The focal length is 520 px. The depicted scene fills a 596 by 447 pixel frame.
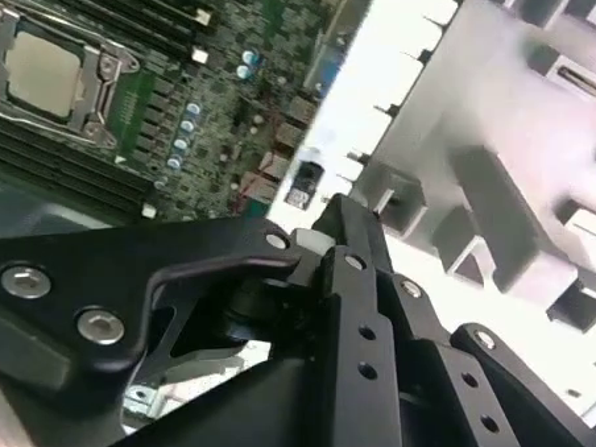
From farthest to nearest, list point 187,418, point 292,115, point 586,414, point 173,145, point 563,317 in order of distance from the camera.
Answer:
point 586,414 → point 563,317 → point 173,145 → point 292,115 → point 187,418

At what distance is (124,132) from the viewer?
0.355 meters

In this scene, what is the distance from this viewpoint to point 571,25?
314mm

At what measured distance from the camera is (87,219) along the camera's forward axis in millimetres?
389

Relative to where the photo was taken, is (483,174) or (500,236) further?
(483,174)

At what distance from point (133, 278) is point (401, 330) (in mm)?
58

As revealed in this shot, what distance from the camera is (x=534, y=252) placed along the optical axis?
0.780 ft

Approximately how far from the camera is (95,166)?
0.368m

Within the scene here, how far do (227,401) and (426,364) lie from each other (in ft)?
0.138

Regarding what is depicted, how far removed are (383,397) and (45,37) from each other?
1.073 ft

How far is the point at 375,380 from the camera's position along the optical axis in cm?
8.3

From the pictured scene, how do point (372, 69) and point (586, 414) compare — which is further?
point (586, 414)

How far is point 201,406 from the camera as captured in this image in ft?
0.243

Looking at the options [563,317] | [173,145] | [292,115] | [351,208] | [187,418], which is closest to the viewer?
[187,418]

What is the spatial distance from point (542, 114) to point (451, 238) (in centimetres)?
10.1

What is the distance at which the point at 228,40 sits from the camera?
1.057ft

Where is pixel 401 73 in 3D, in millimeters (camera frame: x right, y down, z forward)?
(67, -96, 340)

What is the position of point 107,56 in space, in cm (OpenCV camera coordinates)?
(-11.7, -10.2, 32.8)

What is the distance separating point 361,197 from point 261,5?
5.59 inches

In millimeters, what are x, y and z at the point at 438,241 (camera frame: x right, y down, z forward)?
(105, 14, 387)

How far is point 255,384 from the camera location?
0.082 metres

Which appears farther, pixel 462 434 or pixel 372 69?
pixel 372 69
